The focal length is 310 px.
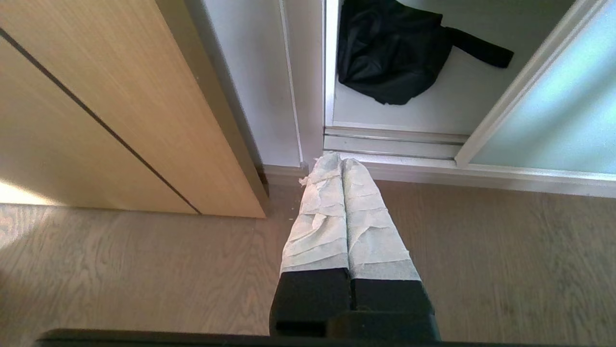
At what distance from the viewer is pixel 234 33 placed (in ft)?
1.306

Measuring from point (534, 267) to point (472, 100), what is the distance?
0.418 meters

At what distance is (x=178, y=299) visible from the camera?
2.220 ft

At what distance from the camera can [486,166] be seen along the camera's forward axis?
0.718 meters

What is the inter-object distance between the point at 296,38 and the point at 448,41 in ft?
1.938

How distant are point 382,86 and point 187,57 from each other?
1.753ft

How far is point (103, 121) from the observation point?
0.397 meters

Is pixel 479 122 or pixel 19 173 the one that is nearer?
pixel 19 173

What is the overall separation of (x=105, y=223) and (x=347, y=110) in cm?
65.1

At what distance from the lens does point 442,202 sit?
29.85 inches

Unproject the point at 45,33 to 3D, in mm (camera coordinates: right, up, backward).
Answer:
(-235, 128, -277)

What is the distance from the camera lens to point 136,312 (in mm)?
668

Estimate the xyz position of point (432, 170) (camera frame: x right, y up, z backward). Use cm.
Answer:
(29.4, 1.7, -73.8)

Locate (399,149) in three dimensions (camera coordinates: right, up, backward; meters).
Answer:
(0.217, 0.068, -0.745)

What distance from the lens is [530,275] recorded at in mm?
682

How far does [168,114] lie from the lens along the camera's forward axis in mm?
376

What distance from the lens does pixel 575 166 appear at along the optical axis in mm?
687

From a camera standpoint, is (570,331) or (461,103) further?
(461,103)

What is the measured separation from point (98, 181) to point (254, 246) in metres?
0.340

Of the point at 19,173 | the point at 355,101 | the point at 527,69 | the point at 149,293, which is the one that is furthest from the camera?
the point at 355,101

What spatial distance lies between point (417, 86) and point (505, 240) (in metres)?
0.410

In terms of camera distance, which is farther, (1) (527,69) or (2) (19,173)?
(2) (19,173)

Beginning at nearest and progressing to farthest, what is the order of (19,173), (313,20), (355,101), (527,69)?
(313,20), (527,69), (19,173), (355,101)
